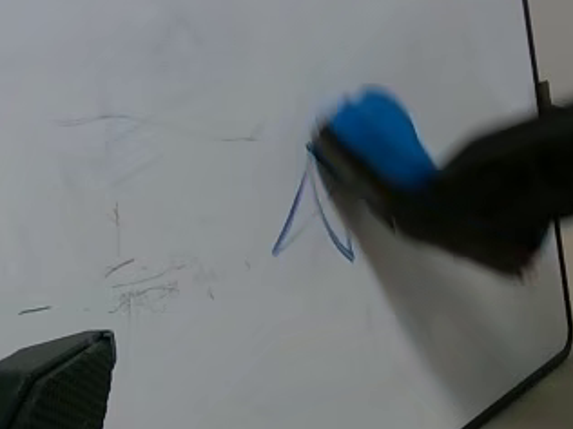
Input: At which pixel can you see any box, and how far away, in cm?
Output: I can't find the box in this picture.
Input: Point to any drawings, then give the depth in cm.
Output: (309, 223), 19.6 centimetres
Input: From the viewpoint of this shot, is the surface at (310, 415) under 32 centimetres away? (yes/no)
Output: yes
